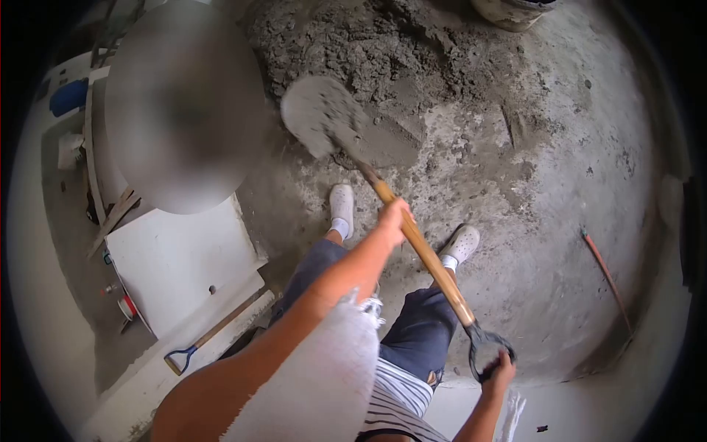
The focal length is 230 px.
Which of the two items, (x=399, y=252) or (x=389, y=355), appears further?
(x=399, y=252)

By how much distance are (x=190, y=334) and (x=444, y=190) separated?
150.0 centimetres

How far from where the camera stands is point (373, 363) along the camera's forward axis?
148 mm

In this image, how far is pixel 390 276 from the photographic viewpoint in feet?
3.700

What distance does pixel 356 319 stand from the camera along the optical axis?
0.576 ft

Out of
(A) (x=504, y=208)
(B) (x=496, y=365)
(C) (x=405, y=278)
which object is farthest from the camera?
(C) (x=405, y=278)

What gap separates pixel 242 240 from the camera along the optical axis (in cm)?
142.4

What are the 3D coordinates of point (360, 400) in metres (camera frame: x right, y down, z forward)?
(0.004, 0.108, 0.119)

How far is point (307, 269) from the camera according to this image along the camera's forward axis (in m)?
0.605

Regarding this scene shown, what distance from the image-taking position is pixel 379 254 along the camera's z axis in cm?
42.6

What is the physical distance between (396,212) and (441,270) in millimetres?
165

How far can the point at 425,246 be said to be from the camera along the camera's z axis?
495 millimetres

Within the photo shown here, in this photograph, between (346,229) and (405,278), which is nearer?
(346,229)

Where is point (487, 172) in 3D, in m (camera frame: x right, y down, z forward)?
(0.505, -0.237, 0.726)

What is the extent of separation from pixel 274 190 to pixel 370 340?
1197 mm

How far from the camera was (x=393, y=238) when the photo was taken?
475 mm

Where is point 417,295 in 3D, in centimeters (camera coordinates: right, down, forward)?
(20.9, 19.8, 70.4)

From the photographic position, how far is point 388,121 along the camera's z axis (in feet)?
2.608

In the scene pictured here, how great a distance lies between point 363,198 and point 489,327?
98.4 cm

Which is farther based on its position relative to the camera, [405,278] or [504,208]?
[405,278]

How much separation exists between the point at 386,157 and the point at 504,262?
0.691 meters

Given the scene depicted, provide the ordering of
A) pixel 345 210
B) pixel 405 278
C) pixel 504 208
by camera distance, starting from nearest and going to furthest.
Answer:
1. pixel 504 208
2. pixel 345 210
3. pixel 405 278

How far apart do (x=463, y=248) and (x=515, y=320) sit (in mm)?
609
